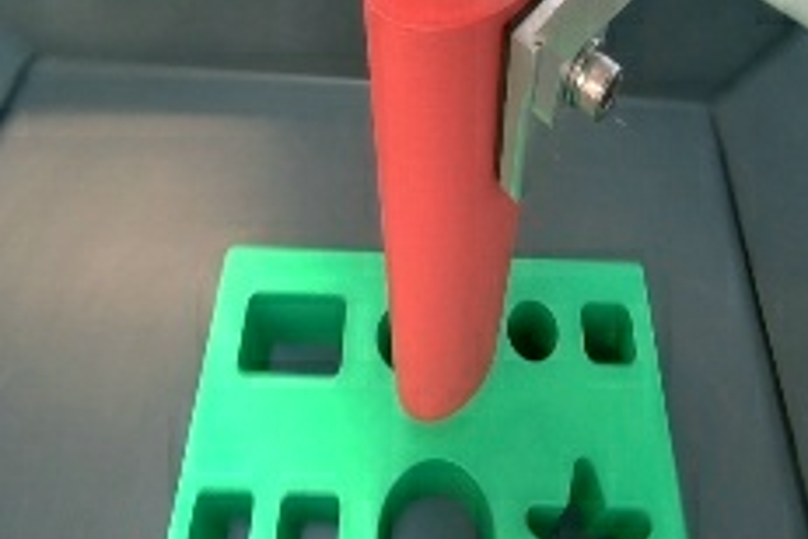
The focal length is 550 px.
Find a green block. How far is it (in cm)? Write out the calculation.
Position in the image: (302, 460)
Endpoints: (187, 458), (673, 458)
Span in the image = 673 - 187 = 486 px
True span ≈ 23.1 cm
Distance from the camera = focal length × true span / span in the image = 550 × 23.1 / 486 = 26.1 cm
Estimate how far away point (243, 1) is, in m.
0.394
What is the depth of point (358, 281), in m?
0.297
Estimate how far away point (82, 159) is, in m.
0.390
